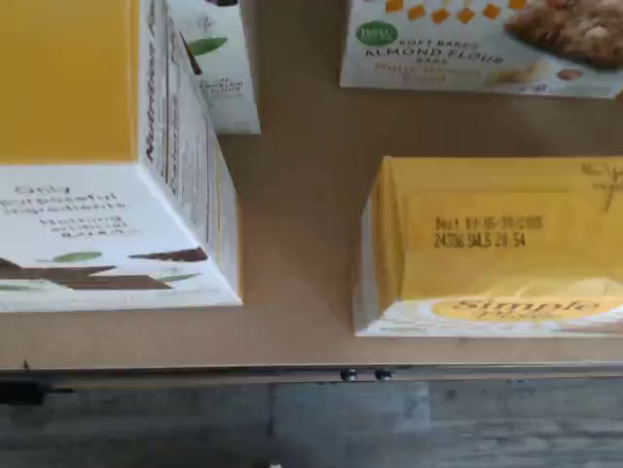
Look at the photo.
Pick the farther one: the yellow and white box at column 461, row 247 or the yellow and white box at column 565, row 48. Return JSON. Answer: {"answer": "yellow and white box at column 565, row 48"}
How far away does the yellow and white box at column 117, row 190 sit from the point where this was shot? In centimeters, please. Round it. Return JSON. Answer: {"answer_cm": 12}
